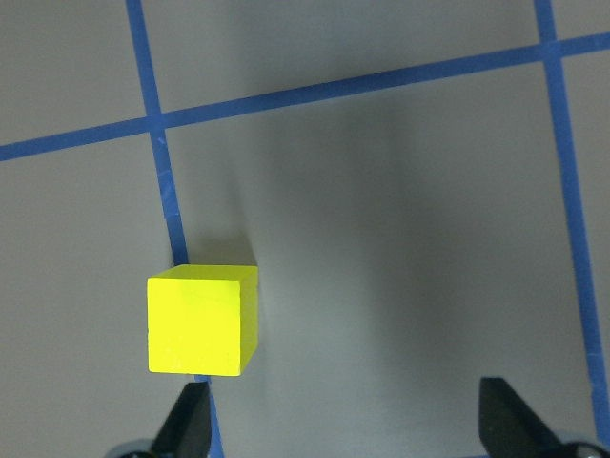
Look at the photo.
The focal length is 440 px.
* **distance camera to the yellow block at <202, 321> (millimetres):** 228
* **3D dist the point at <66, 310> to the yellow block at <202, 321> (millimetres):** 118
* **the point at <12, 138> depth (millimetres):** 282
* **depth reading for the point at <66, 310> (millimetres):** 286
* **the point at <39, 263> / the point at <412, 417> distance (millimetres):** 256
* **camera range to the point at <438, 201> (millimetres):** 263
